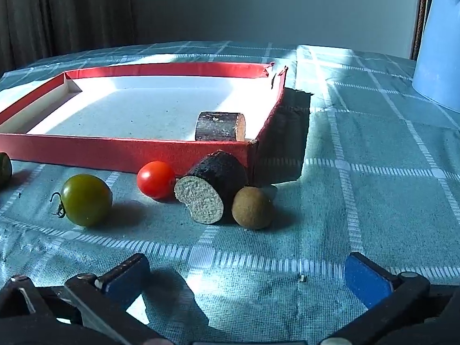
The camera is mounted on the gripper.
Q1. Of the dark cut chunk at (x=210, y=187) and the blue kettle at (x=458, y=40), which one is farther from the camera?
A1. The blue kettle is the farther one.

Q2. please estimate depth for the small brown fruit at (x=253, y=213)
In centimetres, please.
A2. 17.0 centimetres or so.

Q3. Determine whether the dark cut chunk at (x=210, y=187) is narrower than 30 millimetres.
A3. No

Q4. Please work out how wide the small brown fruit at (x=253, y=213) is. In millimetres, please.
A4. That'd be about 24 millimetres.

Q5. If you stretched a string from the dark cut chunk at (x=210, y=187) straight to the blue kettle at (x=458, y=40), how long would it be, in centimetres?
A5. The distance is about 40.4 centimetres.

